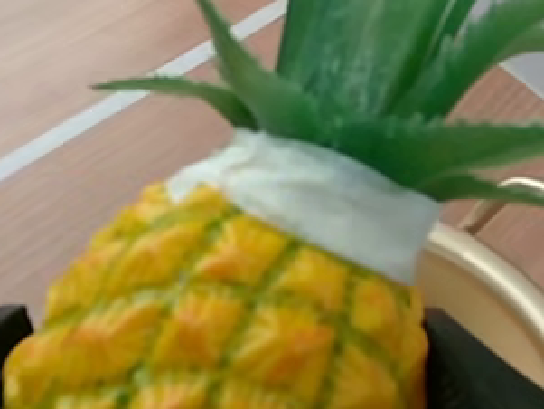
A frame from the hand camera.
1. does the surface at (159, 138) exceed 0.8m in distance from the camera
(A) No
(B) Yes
(A) No
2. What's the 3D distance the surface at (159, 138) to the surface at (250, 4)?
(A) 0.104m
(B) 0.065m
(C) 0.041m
(A) 0.104m
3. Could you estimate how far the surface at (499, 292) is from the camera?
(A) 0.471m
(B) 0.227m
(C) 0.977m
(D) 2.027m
(B) 0.227m
